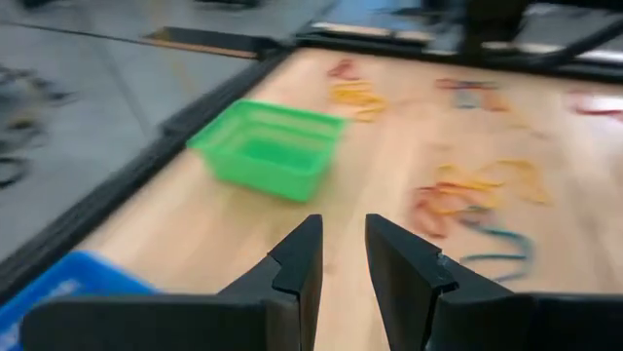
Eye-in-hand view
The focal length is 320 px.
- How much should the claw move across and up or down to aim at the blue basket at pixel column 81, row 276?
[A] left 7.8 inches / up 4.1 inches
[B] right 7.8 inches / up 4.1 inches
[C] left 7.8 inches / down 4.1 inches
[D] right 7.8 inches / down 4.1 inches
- C
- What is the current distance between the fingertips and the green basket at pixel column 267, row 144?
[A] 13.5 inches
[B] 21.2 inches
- A
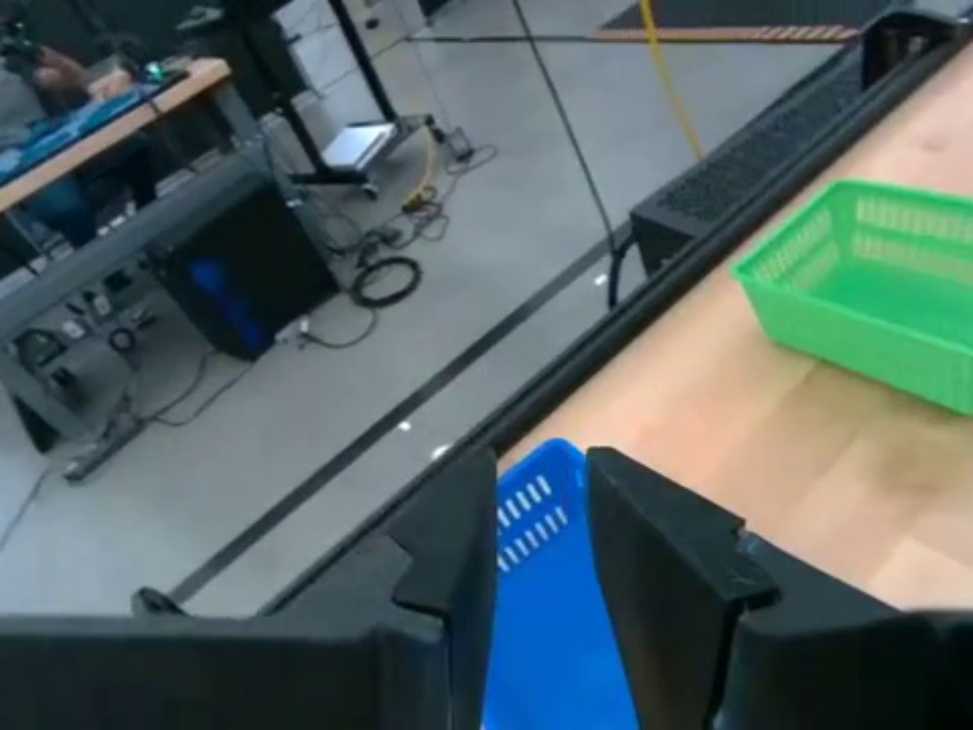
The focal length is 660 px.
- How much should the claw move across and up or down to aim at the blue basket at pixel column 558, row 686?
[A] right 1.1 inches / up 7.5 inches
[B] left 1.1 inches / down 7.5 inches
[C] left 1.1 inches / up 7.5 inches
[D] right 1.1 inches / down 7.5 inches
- D
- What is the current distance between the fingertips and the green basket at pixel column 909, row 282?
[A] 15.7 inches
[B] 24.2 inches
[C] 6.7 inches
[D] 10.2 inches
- A
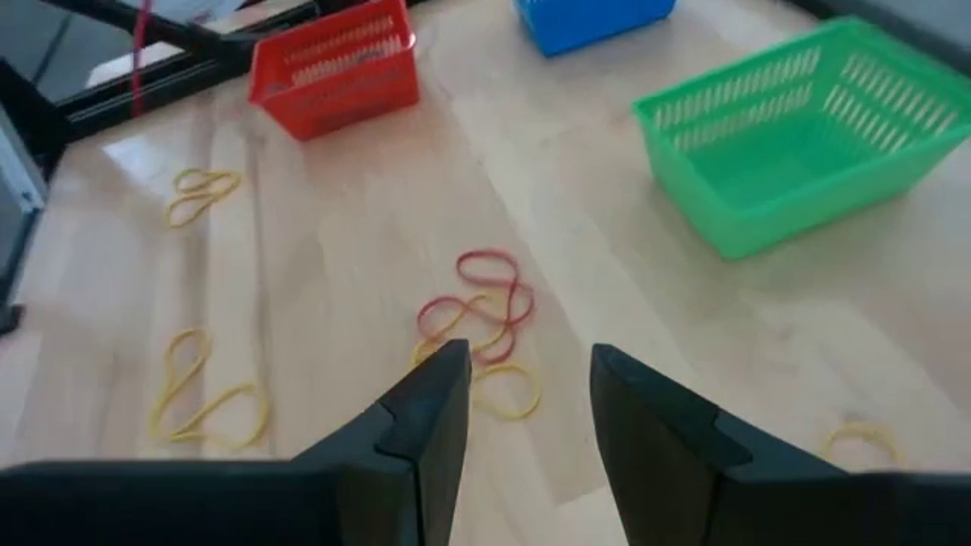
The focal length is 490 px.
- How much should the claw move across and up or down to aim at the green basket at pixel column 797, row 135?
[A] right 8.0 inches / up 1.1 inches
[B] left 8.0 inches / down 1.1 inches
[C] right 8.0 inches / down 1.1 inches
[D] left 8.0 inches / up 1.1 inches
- A
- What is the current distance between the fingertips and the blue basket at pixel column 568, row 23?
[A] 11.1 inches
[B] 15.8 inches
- B
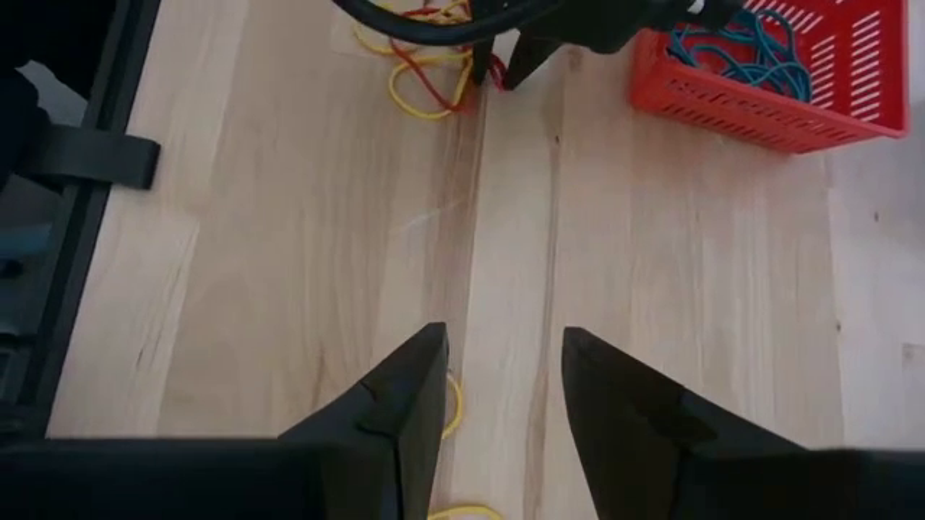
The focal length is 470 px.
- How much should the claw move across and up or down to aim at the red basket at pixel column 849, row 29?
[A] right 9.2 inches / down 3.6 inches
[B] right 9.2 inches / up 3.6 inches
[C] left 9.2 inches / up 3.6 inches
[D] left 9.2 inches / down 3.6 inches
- B
